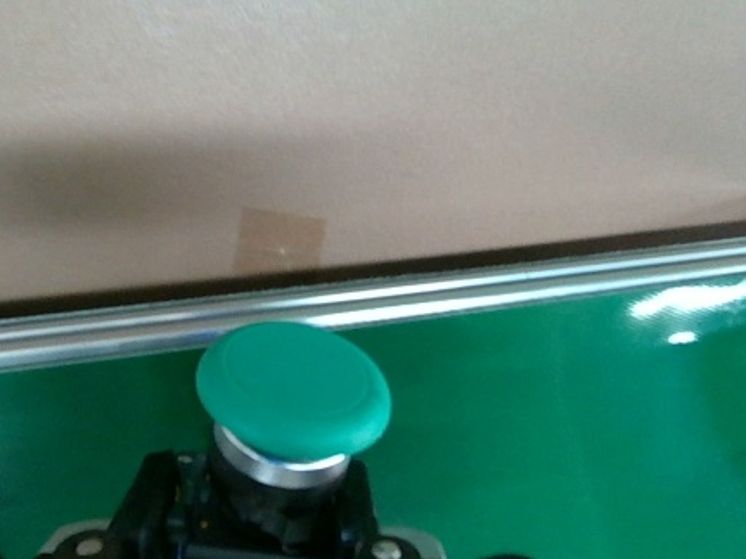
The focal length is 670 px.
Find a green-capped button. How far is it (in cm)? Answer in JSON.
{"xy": [289, 388], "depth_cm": 13.3}
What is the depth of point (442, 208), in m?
0.235
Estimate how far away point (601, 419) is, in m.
0.184
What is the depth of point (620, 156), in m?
0.239
